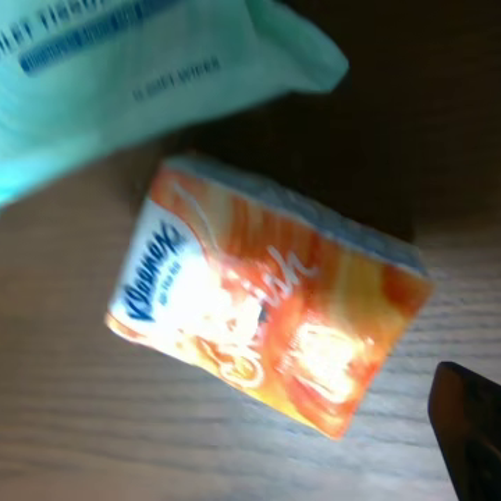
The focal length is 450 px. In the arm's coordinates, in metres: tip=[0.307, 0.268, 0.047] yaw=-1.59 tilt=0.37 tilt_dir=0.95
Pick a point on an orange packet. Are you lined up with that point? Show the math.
Orange packet: pixel (269, 291)
Where the gripper would land: (222, 359)
Gap right in the image ≈ 0.012 m
Gap up in the image ≈ 0.020 m
Image right, in the arm's axes = (cos(yaw), sin(yaw)) = (cos(-1.59), sin(-1.59)) = (-0.019, -1.000)
Image up, in the arm's axes = (-sin(yaw), cos(yaw)) = (1.000, -0.019)
Move = gap right · image right + gap up · image up = 0.012 · (-0.019, -1.000) + 0.020 · (1.000, -0.019) = (0.020, -0.012) m
Goal = tip + move = (0.307, 0.268) + (0.020, -0.012) = (0.327, 0.256) m
Length of the move = √(0.020² + (-0.012)²) = 0.023 m
Lined up (within 0.02 m)? 0.023 ≥ 0.02, so no
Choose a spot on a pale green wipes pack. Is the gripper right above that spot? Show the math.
Pale green wipes pack: pixel (31, 84)
Where the gripper would land: (222, 359)
Gap right in the image ≈ -0.051 m
Gap up in the image ≈ 0.070 m
Image right, in the arm's axes = (cos(yaw), sin(yaw)) = (cos(-1.59), sin(-1.59)) = (-0.019, -1.000)
Image up, in the arm's axes = (-sin(yaw), cos(yaw)) = (1.000, -0.019)
Move = gap right · image right + gap up · image up = -0.051 · (-0.019, -1.000) + 0.070 · (1.000, -0.019) = (0.071, 0.050) m
Goal = tip + move = (0.307, 0.268) + (0.071, 0.050) = (0.378, 0.318) m
Length of the move = √(0.071² + 0.050²) = 0.087 m
Lined up (within 0.02 m)? 0.087 ≥ 0.02, so no
